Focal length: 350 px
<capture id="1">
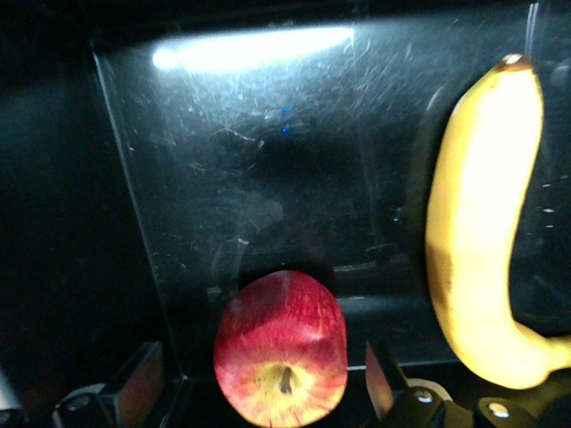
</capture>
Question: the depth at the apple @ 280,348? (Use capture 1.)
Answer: 15.2 centimeters

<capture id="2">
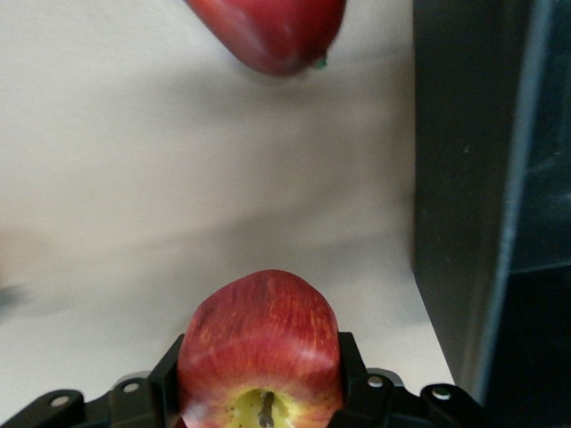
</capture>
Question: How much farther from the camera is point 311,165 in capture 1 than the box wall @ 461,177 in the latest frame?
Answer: 5.3 centimeters

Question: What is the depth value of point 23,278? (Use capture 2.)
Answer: 22.8 centimeters

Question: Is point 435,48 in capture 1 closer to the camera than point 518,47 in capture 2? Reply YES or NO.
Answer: NO

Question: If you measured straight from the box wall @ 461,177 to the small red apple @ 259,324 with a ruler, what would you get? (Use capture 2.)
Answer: 9.4 centimeters

